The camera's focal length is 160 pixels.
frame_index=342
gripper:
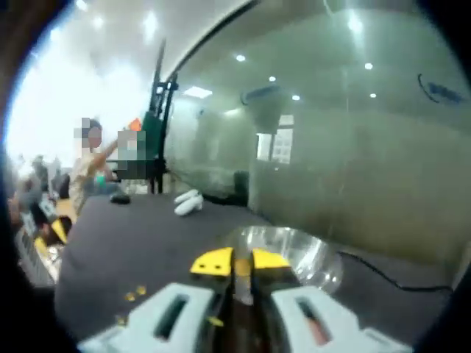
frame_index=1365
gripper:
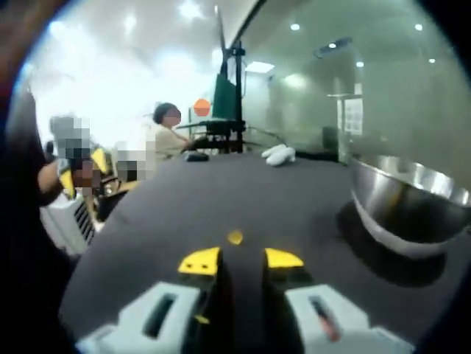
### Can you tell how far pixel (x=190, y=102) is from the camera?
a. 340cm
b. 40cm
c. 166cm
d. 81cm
a.

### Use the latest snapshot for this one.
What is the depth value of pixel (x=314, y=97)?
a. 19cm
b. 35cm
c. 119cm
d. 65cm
d.

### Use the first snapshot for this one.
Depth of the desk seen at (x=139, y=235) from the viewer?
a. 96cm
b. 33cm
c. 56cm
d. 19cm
b.

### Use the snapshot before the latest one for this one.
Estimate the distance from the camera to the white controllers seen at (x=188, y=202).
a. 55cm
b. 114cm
a.

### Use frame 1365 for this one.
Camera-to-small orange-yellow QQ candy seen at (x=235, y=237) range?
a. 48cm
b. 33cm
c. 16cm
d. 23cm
c.

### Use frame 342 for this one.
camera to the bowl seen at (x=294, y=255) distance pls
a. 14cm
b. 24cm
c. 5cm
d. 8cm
b.

